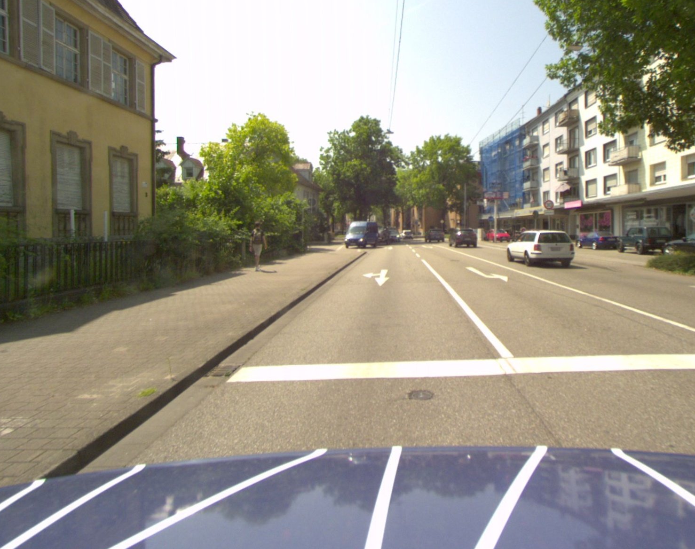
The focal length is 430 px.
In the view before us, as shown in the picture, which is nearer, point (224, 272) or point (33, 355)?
point (33, 355)

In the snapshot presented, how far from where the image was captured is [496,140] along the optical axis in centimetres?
6166

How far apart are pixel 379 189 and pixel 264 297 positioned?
51403 mm

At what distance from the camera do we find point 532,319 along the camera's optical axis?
789 cm

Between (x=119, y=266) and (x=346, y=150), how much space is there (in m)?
45.4

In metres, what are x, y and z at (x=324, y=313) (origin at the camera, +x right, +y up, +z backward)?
(-0.40, -0.76, -9.01)

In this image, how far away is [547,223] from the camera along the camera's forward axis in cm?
5408

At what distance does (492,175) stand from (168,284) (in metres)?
59.4

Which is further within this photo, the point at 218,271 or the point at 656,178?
the point at 656,178

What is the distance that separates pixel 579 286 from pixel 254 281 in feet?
33.3

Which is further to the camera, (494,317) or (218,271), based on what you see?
(218,271)

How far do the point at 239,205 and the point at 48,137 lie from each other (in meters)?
8.30

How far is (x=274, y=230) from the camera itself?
77.0 feet

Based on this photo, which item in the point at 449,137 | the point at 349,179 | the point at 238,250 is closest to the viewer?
the point at 238,250

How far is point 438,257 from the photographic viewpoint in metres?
26.1

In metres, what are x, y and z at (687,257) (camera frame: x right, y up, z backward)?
(11.52, 0.53, -13.16)

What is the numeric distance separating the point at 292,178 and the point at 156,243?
26.7 m

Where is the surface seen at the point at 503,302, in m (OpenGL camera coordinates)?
(3.75, -0.65, -9.83)

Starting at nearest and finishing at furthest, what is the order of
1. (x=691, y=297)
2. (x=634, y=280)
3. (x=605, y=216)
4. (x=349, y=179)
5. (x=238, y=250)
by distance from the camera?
(x=691, y=297) < (x=634, y=280) < (x=238, y=250) < (x=605, y=216) < (x=349, y=179)

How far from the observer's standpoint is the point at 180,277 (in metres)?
13.1

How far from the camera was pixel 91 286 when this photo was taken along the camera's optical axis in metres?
10.2

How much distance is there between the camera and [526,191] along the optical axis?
171ft

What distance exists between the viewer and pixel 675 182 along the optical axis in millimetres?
24391
